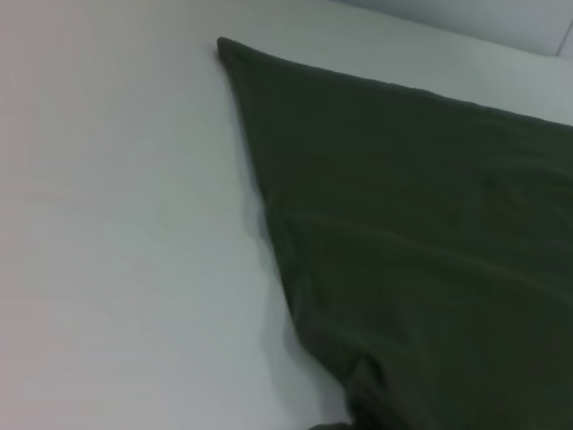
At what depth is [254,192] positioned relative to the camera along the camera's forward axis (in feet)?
1.377

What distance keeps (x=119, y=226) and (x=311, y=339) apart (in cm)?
10.8

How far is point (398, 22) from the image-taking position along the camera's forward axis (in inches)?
35.43

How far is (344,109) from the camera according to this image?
0.570m

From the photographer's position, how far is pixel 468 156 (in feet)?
1.845

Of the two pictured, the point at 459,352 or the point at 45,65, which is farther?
the point at 45,65

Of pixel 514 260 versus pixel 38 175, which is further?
pixel 514 260

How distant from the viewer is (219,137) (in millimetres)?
470

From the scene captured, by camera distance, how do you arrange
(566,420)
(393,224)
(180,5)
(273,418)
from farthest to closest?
(180,5)
(393,224)
(566,420)
(273,418)

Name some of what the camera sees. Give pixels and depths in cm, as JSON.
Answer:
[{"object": "shirt", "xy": [496, 284], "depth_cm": 40.2}]

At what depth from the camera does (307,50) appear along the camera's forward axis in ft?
2.260

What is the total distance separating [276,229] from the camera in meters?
0.388

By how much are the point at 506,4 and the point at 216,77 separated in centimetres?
53.3

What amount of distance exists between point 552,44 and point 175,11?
545 mm

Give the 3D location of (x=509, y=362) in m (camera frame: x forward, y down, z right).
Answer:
(0.342, 0.068, 0.103)

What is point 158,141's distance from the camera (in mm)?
440

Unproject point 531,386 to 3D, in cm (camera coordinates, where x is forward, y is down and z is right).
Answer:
(33.0, 7.6, 10.9)

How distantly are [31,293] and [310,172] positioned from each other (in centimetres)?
20.9
